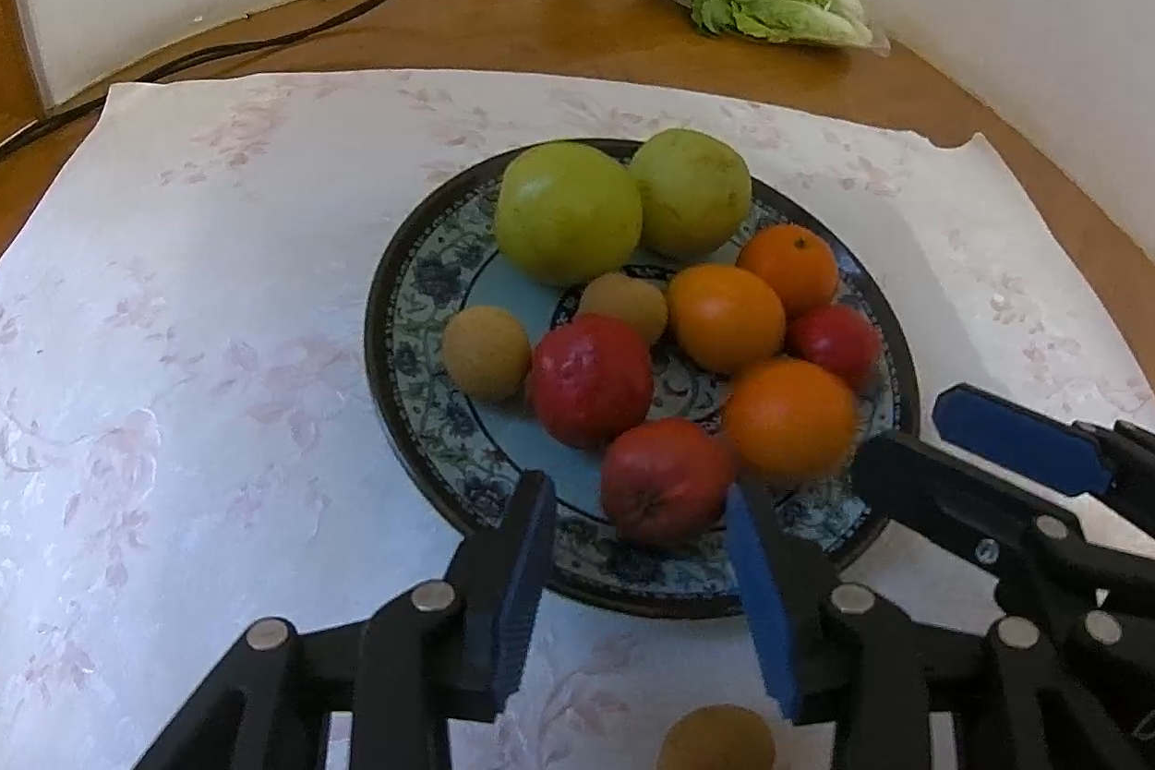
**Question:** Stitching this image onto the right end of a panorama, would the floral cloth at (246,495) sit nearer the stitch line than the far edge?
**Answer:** yes

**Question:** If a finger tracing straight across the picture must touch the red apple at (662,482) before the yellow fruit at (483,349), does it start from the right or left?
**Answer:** right

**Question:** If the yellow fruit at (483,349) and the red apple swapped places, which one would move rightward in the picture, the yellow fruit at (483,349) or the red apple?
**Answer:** the yellow fruit

